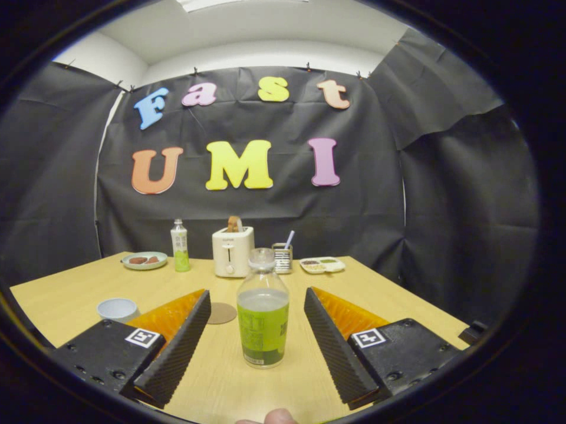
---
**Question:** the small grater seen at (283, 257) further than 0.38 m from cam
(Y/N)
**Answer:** Y

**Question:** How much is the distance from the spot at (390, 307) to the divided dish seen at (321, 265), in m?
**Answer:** 0.326 m

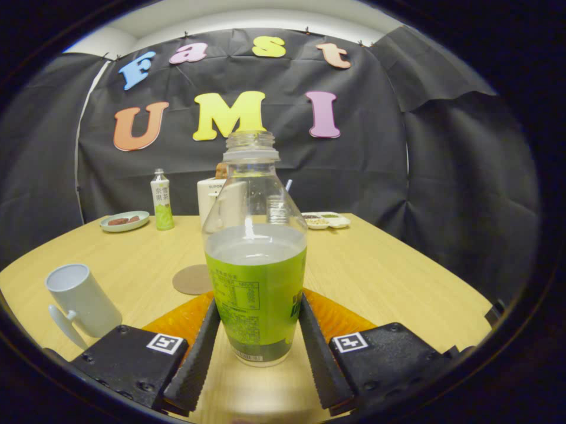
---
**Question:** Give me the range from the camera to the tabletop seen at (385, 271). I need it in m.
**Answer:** The camera is 0.309 m from the tabletop seen at (385, 271).

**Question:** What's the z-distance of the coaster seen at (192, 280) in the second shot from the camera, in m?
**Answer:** I'd say 0.267 m.

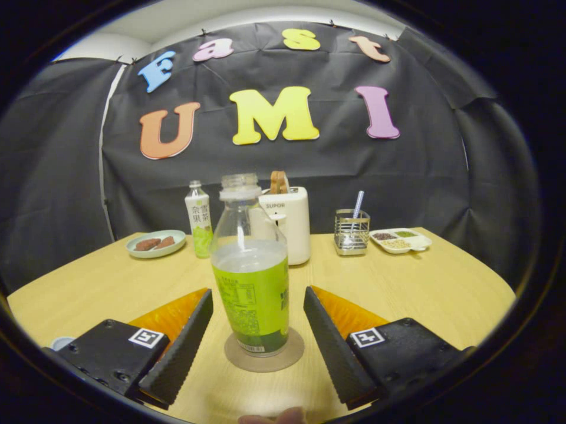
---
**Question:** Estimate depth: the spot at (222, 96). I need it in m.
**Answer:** That's 0.621 m.

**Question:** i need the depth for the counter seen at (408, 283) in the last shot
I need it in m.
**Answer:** Looks like 0.278 m.

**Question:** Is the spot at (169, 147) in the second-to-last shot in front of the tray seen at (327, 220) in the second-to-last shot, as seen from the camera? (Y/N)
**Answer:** N

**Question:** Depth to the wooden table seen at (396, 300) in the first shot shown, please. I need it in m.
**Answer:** Approximately 0.349 m.

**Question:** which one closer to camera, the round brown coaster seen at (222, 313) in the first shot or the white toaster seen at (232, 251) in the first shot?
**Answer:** The round brown coaster is closer to the camera.

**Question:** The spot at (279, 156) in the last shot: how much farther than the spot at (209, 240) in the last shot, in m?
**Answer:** 0.226 m, approximately.

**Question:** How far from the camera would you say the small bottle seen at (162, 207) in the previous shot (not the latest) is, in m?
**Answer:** It's about 0.492 m away.

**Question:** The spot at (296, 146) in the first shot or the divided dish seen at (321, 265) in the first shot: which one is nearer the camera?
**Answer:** That's the divided dish seen at (321, 265) in the first shot.

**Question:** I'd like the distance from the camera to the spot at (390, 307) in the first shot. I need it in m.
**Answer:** The spot at (390, 307) in the first shot sits about 0.322 m away.

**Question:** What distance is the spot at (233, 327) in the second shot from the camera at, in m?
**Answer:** Around 0.102 m.

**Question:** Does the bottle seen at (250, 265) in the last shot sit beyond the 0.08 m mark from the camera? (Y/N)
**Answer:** Y

